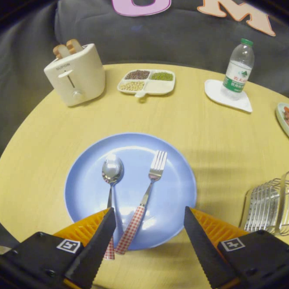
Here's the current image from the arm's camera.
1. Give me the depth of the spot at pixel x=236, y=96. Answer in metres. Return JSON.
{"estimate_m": 0.318}
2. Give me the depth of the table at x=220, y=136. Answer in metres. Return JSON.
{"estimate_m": 0.268}
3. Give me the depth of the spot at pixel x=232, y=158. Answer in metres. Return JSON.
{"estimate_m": 0.237}
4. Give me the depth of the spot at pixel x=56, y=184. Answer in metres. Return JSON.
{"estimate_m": 0.241}
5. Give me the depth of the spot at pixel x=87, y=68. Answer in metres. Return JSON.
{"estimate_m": 0.284}
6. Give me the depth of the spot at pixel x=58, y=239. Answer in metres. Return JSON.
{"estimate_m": 0.060}
